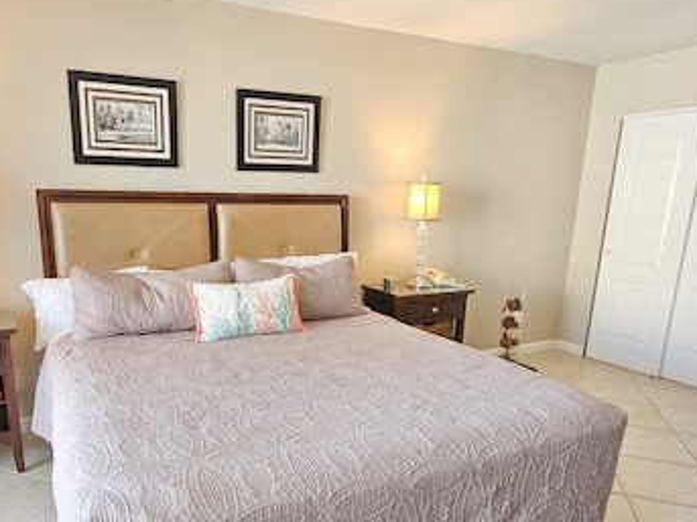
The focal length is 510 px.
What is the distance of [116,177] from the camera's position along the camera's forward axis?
9.24 feet

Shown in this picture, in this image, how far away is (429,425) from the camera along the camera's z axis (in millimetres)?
1620

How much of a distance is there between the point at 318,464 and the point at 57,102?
238cm

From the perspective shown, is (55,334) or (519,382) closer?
(519,382)

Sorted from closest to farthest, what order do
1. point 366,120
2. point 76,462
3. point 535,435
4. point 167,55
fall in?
point 76,462 < point 535,435 < point 167,55 < point 366,120

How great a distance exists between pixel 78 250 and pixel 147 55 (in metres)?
1.14

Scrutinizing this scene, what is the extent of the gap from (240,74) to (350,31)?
2.70ft

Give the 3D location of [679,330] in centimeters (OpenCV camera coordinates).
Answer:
(241, 55, 414)

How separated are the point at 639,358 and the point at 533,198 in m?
1.53

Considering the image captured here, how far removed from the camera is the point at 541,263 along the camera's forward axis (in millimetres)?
4701

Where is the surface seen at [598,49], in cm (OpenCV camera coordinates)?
(175, -149, 416)

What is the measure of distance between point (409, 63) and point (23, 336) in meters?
3.03

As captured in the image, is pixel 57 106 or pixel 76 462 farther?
pixel 57 106

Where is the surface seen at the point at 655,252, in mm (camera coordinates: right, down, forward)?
(2286, -23, 4280)

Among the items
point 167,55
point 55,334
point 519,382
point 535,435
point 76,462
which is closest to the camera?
point 76,462

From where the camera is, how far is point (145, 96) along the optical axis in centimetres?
284

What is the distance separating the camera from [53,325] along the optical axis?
2.44m

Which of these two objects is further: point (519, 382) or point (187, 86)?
point (187, 86)

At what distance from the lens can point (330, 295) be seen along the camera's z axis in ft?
9.39

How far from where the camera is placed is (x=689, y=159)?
4.10 metres

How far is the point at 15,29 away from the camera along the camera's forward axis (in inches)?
98.6

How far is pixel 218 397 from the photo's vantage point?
1.72 meters

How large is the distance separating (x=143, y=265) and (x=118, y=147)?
26.1 inches
